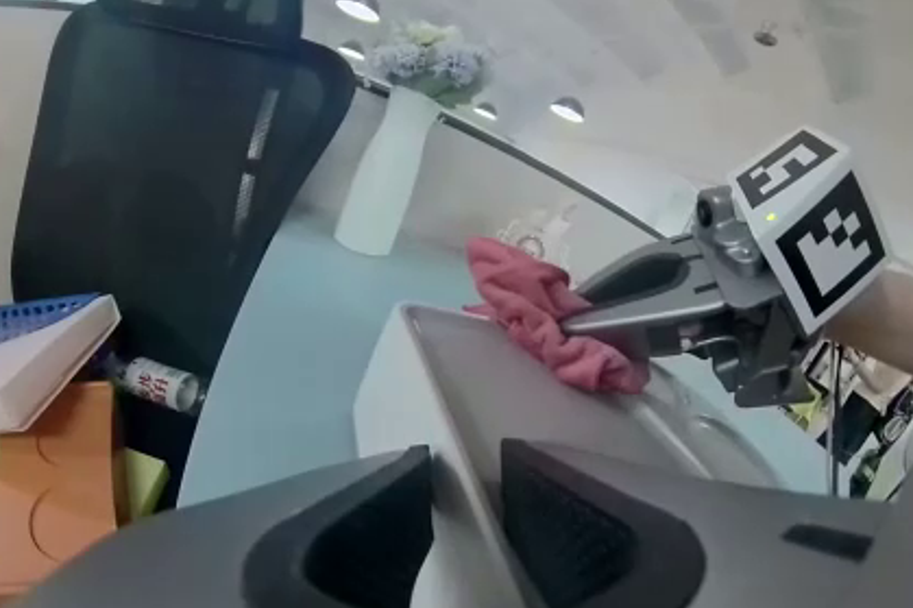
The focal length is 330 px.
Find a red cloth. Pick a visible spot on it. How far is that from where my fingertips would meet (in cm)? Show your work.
Where the fingertips would meet: at (480, 426), depth: about 11.0 cm
Red cloth: at (526, 293), depth: about 21.1 cm
Forward = object depth - fingertip depth = 21.1 - 11.0 = 10.1 cm
Right of the fingertips: about 3.6 cm
Down from the fingertips: about -4.2 cm
Total distance = sqrt(forward^2 + right^2 + down^2) = sqrt(10.1^2 + 3.6^2 + (-4.2)^2) = 11.5 cm
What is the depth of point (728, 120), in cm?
302.7
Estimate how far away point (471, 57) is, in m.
0.376
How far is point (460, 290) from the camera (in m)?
0.493
